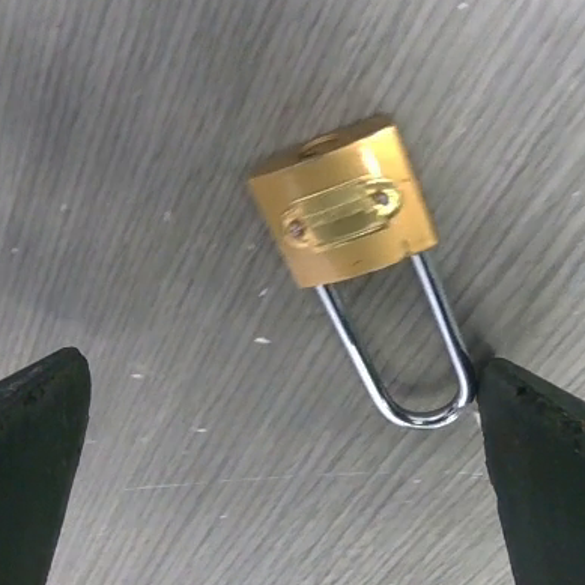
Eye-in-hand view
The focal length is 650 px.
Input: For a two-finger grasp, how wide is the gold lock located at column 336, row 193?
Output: My estimate is 2.9 cm.
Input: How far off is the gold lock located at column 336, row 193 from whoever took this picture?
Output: 12.0 cm from the camera.
